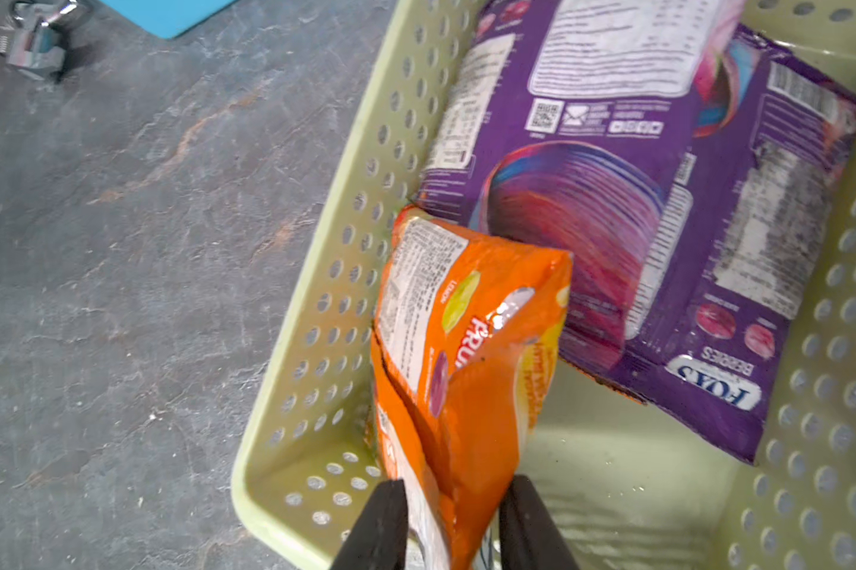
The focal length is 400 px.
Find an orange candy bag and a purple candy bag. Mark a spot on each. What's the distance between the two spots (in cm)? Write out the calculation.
Orange candy bag: pixel (475, 291), depth ~ 10.9 cm
Purple candy bag: pixel (618, 148), depth ~ 13.8 cm
Difference across the image ~ 6.8 cm
Depth difference = 13.8 - 10.9 = 2.9 cm
Total distance = sqrt(difference across the image**2 + depth difference**2) = sqrt(6.8**2 + 2.9**2) = 7.4 cm
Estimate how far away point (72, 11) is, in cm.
32.5
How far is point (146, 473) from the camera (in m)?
0.28
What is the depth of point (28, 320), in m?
0.33
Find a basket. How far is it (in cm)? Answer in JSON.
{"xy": [729, 556], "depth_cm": 17.2}
